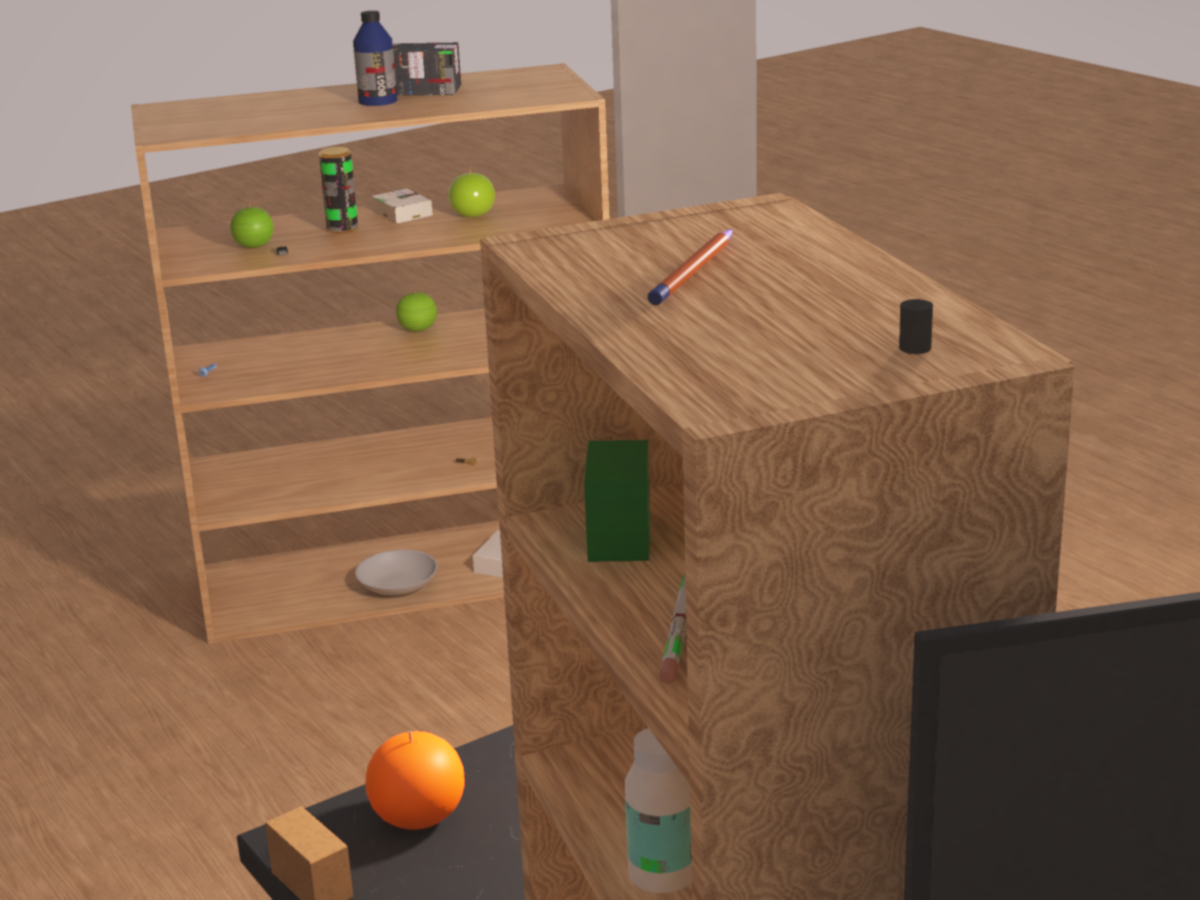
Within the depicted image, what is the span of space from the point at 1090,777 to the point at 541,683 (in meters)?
0.490

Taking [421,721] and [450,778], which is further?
[421,721]

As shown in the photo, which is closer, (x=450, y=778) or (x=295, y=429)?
(x=450, y=778)

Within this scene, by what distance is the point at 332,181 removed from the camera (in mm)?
2978

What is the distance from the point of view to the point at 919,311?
0.912 metres

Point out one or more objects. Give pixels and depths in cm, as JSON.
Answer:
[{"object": "pen", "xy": [688, 268], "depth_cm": 103.3}, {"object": "block", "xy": [617, 500], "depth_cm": 110.5}]

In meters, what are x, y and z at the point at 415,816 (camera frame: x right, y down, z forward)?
(-0.150, 0.298, 1.484)

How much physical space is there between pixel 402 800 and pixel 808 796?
0.606 m

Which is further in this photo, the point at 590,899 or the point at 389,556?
the point at 389,556

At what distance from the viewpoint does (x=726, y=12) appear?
4.513 meters

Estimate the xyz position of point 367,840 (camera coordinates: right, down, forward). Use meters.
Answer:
(-0.192, 0.322, 1.507)

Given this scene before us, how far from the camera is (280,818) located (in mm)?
1455

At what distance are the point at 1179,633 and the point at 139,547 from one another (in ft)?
9.403

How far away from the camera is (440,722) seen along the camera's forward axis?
2858mm

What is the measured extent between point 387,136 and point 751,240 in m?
5.144

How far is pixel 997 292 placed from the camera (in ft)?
14.820

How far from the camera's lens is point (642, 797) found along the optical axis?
109.5 cm

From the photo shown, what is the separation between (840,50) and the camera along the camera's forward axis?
6.999m
